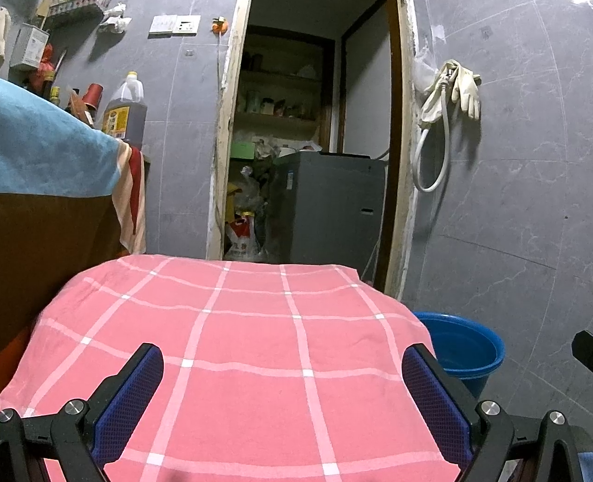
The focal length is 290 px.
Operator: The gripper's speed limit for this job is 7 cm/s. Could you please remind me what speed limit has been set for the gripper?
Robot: The gripper's speed limit is set to 7 cm/s.
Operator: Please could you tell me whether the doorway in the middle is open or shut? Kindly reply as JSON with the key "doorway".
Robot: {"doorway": "open"}
Operator: Find the real distance, not the image one, between point column 439, row 302 and the pink checked cloth at column 231, row 369. Reply in plain English.
Robot: Just about 39.7 inches.
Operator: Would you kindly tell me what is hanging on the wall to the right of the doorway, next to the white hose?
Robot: A pair of pale gloves is hanging next to the white hose.
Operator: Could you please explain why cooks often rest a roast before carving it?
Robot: Resting lets the juices settle back through the meat, so fewer of them run out when it is carved.
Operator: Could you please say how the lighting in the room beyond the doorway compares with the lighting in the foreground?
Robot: Dimmer than the foreground
